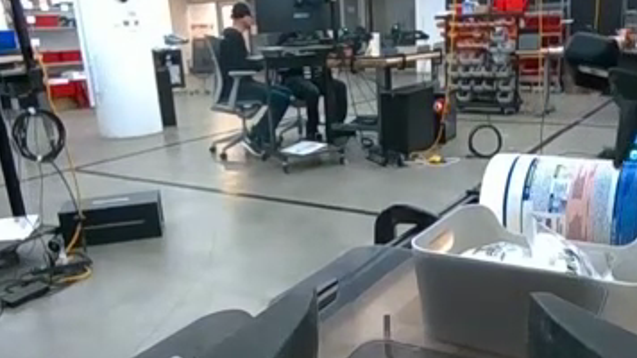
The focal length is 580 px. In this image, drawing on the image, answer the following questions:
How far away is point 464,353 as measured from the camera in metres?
0.350

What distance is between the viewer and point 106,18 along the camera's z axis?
14.001 ft

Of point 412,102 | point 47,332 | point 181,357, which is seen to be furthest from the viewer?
point 412,102

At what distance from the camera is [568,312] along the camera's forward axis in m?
0.090

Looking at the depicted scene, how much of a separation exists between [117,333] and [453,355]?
173.8 centimetres

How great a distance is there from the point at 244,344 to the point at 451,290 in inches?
12.19

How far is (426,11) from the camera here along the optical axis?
178.56 inches

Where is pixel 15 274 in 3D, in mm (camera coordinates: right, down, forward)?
(-1202, 385, 2392)

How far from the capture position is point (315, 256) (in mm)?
2213

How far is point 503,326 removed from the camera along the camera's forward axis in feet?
1.146

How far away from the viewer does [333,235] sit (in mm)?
2368

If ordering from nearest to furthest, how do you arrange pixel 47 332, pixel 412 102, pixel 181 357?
1. pixel 181 357
2. pixel 47 332
3. pixel 412 102

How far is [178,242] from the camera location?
2512mm

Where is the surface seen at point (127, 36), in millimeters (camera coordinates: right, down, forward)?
(-1361, -1019, 4373)

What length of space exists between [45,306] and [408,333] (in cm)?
203.6

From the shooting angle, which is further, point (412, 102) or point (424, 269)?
point (412, 102)

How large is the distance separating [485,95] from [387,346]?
397.4 centimetres

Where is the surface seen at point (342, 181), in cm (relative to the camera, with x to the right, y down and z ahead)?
(13.0, 1.7, 298.4)

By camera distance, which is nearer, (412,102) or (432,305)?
(432,305)

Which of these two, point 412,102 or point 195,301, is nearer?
point 195,301

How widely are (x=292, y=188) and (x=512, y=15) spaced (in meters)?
2.159

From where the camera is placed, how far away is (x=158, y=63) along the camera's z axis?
14.886 ft

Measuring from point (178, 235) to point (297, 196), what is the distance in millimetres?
604
